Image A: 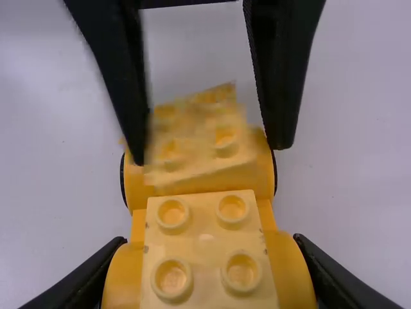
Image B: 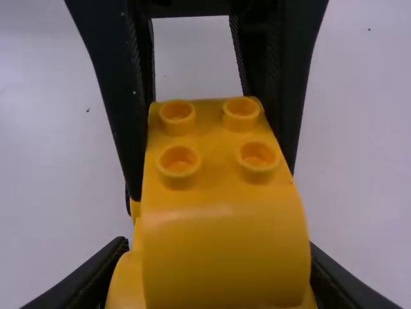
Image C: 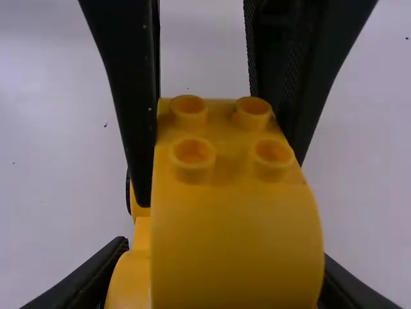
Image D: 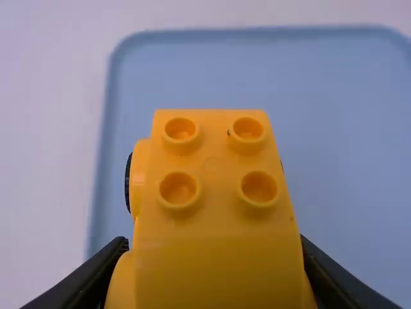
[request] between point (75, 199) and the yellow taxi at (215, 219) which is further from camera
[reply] Point (75, 199)
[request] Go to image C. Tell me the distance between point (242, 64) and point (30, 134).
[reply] 15.2 cm
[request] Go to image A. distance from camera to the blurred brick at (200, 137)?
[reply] 8.1 cm
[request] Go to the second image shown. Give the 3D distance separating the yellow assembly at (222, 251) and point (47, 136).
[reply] 13.5 cm
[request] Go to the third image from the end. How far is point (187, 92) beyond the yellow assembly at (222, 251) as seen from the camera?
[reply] 12.6 cm
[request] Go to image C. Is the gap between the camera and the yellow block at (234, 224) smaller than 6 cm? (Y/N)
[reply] Y
